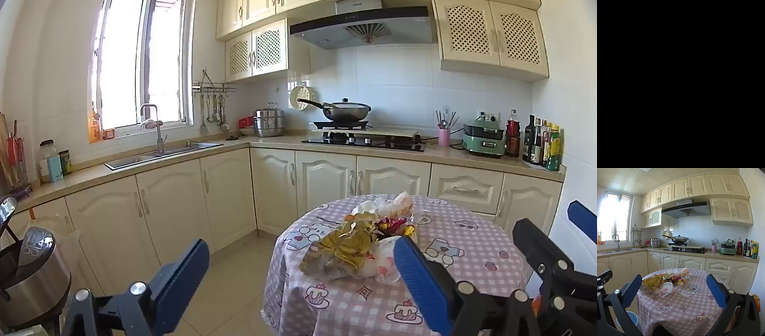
Of the pink checked cloth at (687, 303) and the crumpled gold wrapper at (652, 282), the lower depth value goes to the pink checked cloth.
The depth of the spot at pixel (635, 289) is 87 mm.
Going straight from the pink checked cloth at (687, 303) to the crumpled gold wrapper at (652, 282) covers 199 mm.
Judging by eye, the spot at pixel (700, 267) is 1110 mm from the camera.
Looking through the camera, the spot at pixel (693, 260) is about 1155 mm away.
